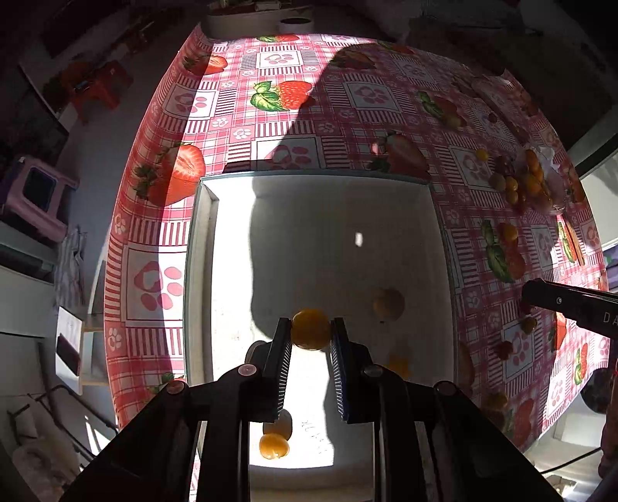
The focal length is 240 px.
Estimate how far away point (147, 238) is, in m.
0.182
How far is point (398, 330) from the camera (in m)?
0.190
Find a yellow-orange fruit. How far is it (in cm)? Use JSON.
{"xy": [310, 327], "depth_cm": 11.2}
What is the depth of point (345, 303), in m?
0.193
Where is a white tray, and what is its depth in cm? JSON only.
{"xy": [201, 247], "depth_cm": 18.6}
